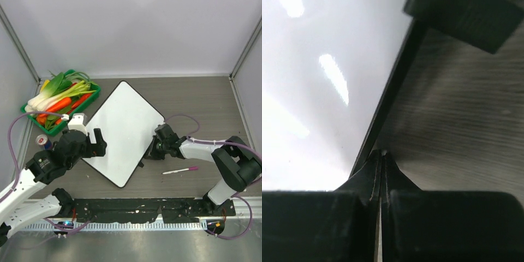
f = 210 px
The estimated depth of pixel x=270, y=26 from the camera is 12.9 cm.
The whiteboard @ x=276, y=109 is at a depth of 16.1 cm.
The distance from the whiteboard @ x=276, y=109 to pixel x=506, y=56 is 15.5 cm.
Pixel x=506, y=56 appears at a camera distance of 8.2 cm.
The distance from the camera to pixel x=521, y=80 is 8.3 cm.
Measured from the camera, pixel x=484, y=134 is 10.3 cm away.
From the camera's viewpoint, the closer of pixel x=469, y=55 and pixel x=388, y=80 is pixel x=469, y=55.
